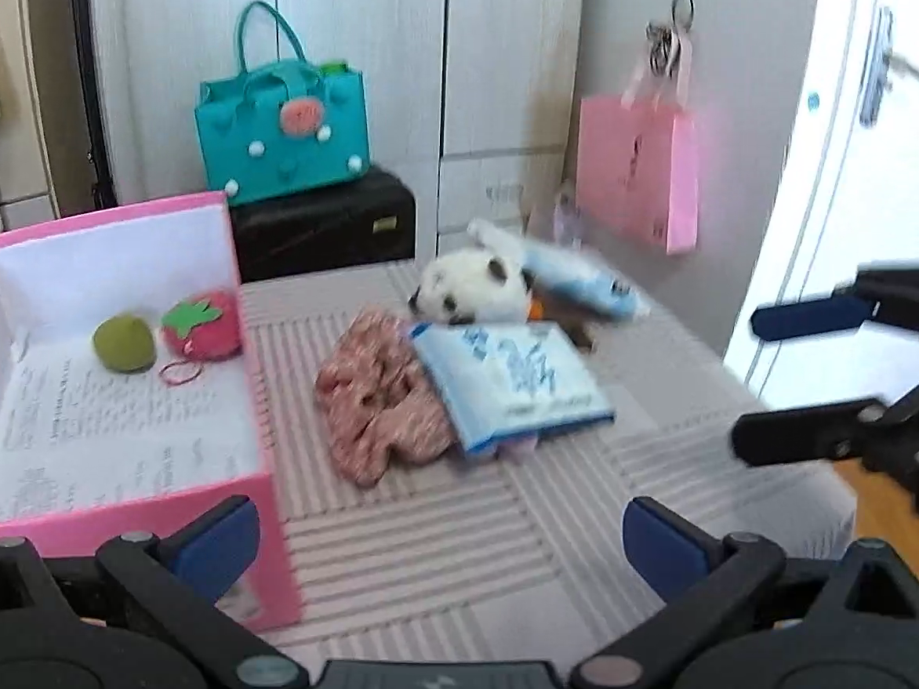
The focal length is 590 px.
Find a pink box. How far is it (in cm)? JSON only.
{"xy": [2, 432], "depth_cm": 33.0}
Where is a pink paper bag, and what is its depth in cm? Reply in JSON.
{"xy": [638, 146], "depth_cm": 103.1}
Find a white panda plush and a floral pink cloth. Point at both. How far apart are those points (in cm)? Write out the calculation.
White panda plush: pixel (464, 287), depth ≈ 38.7 cm
Floral pink cloth: pixel (382, 407), depth ≈ 34.3 cm
Offset across the image ≈ 9.2 cm
Depth offset = 38.7 − 34.3 = 4.4 cm
Straight-line distance = √(offset across the image² + depth offset²) = √(9.2² + 4.4²) = 10.2 cm
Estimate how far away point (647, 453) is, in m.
0.363
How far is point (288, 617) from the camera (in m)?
0.250
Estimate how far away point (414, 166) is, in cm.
125.5
